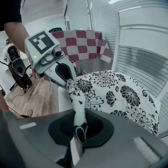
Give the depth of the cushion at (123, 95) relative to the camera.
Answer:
172 mm
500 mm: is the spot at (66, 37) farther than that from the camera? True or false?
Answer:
false
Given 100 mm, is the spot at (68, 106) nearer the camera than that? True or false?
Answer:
false
